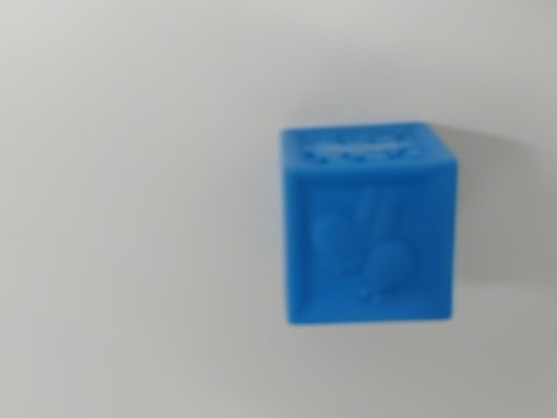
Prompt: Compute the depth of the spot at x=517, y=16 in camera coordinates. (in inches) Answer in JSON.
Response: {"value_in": 11.0}

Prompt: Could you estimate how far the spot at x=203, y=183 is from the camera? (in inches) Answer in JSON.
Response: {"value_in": 11.7}

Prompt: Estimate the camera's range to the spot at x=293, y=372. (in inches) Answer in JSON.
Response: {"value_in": 12.7}

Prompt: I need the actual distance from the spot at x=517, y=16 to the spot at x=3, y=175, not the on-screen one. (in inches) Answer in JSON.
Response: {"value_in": 7.8}

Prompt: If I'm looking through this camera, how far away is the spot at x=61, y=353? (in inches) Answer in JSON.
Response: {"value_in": 12.5}

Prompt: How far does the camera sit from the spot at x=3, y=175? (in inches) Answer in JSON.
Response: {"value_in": 11.6}

